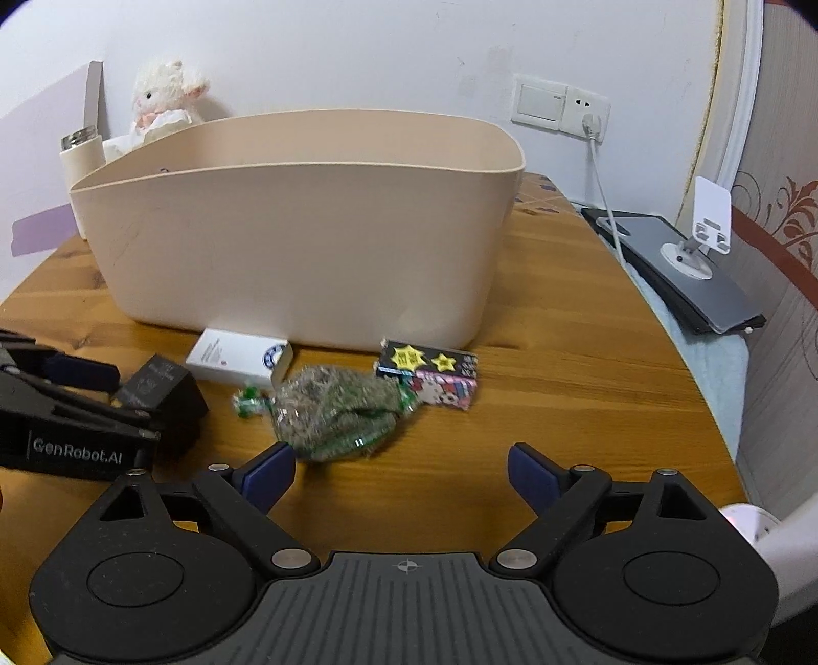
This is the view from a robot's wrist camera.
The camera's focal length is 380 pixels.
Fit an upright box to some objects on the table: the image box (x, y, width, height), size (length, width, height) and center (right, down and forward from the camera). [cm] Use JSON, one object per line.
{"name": "black pink patterned box", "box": [375, 340, 103, 70], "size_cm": [5.1, 2.2, 2.4], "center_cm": [0.9, 2.6, 20.4]}

